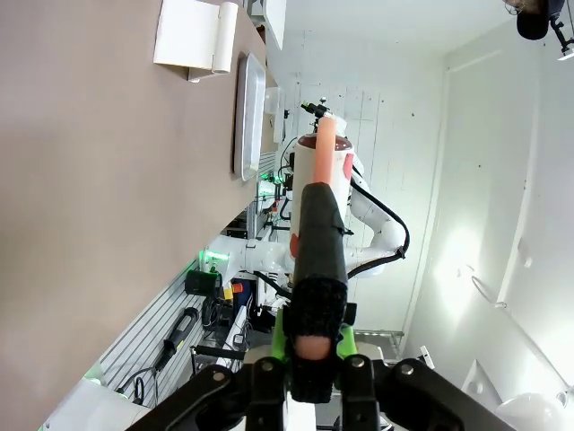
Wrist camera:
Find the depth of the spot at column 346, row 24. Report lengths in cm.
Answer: roughly 310.0 centimeters
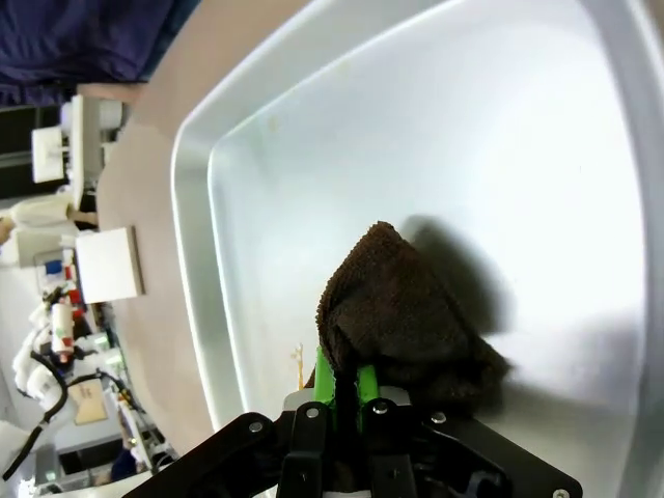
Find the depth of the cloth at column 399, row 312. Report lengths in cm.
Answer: roughly 12.0 centimeters
